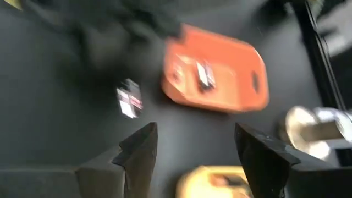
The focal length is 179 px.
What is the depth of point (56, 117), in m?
0.21
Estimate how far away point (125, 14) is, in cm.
18.9
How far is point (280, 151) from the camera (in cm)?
6.7
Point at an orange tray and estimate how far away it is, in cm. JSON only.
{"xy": [214, 69], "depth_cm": 31.2}
